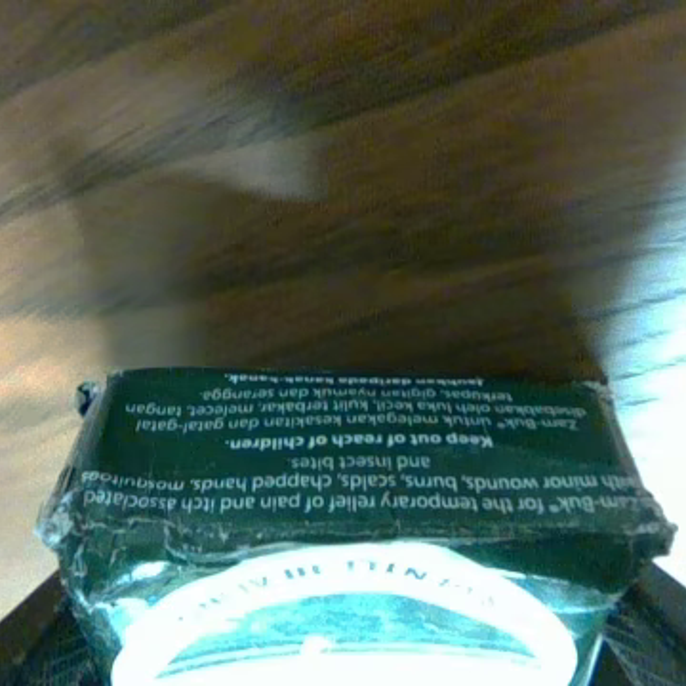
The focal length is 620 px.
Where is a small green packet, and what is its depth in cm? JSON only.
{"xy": [324, 524], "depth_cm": 5.9}
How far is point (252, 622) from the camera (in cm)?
6.4
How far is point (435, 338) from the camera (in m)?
0.078
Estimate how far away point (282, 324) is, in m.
0.082
